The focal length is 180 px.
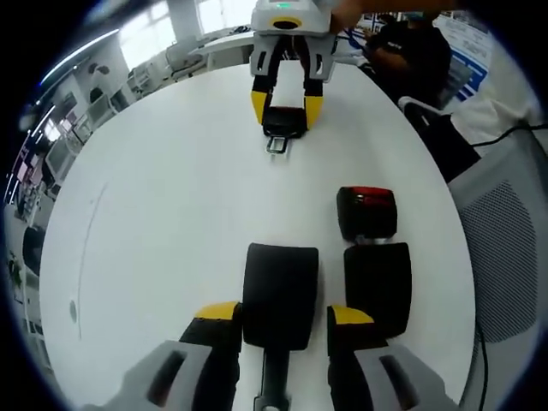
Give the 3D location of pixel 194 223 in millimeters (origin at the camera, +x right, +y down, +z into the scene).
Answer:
(-84, 4, 162)

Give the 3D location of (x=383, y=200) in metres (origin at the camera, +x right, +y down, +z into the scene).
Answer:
(0.082, -0.015, 0.130)

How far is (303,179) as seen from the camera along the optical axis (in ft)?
0.583

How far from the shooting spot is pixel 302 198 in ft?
0.551

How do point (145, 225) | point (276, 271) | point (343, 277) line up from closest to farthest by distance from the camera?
point (276, 271)
point (343, 277)
point (145, 225)

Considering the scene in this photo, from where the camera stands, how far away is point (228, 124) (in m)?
0.227

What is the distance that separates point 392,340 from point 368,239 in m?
0.094

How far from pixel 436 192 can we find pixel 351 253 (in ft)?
0.539

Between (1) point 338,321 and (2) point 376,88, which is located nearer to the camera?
(1) point 338,321

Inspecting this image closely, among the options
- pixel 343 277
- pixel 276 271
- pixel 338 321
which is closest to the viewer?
pixel 338 321

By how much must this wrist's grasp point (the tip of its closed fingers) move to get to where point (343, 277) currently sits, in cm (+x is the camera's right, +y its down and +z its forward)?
(4.7, -1.1, 1.9)

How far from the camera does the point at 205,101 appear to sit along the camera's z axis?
0.895 feet

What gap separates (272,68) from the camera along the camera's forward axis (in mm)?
169

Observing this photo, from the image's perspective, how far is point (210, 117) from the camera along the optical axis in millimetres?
241

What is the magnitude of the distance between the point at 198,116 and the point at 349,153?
0.812 feet

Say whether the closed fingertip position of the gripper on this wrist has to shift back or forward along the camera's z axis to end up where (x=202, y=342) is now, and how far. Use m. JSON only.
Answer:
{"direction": "back", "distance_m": 0.056}

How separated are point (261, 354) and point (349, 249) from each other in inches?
4.18

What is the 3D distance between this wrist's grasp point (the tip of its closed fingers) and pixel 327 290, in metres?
0.036

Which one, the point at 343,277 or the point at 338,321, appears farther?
the point at 343,277

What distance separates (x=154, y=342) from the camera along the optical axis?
110mm

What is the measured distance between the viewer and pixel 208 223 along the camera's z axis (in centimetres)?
16.2

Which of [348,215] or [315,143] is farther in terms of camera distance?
[315,143]

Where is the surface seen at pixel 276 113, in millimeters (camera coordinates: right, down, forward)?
(-6, -131, 199)

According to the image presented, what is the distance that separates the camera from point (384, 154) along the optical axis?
19.1 cm

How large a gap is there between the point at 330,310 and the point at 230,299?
79 mm

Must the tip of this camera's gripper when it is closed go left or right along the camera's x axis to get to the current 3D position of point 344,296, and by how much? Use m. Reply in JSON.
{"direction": "right", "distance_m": 0.046}

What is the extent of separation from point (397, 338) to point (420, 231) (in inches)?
4.23
